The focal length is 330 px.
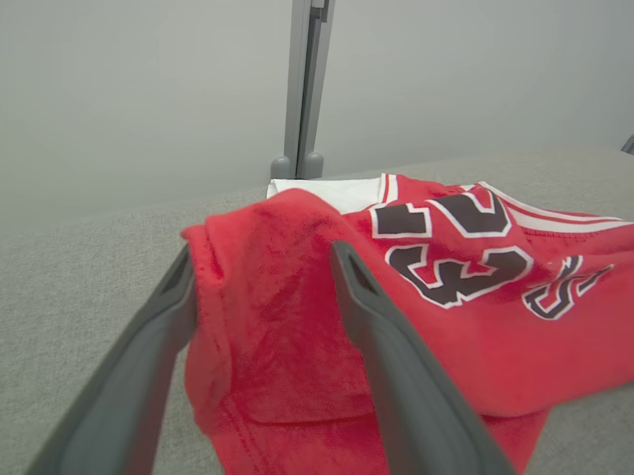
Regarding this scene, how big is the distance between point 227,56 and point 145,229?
13.26 inches

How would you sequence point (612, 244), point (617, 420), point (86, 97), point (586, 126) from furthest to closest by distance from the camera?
1. point (586, 126)
2. point (86, 97)
3. point (612, 244)
4. point (617, 420)

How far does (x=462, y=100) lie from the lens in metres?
0.694

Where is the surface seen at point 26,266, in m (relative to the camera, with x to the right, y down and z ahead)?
(-0.225, 0.023, 0.224)

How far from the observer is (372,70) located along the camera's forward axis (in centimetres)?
57.8

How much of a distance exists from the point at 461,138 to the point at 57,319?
800mm

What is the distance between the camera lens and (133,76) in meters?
0.436

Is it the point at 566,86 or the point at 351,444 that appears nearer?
the point at 351,444

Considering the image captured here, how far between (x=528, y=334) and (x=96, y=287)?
286mm

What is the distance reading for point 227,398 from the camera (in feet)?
0.502

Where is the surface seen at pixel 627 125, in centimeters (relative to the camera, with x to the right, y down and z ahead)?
(85.3, -30.9, 94.9)

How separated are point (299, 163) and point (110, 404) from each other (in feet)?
2.054

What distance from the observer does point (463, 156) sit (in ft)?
2.612

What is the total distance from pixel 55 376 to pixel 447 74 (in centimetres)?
72.9

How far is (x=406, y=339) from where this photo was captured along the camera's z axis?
0.072 m

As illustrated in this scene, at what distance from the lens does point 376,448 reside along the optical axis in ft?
0.512

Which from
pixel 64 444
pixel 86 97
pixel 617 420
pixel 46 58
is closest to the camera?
pixel 64 444

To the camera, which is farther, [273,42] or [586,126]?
[586,126]

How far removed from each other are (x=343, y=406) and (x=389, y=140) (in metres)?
0.622

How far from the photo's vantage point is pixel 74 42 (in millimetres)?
383

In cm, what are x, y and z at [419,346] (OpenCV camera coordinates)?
(2.1, 2.3, 7.1)

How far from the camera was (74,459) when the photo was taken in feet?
0.150

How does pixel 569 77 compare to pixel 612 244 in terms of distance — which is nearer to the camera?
pixel 612 244
